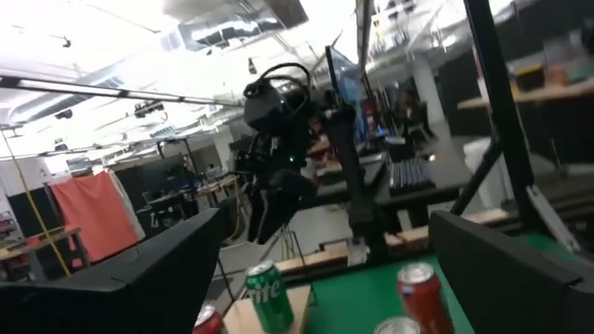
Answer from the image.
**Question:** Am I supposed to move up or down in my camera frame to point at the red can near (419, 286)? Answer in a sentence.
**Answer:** Aiming the end effector at the red can near (419, 286) requires, in the camera image, a move down.

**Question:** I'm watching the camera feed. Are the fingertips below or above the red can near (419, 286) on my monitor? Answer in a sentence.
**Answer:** In the picture, the fingertips are above the red can near (419, 286).

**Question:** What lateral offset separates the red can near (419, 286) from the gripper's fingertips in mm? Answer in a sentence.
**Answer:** The side offset from the fingertips to the red can near (419, 286) works out to 163 millimeters right.

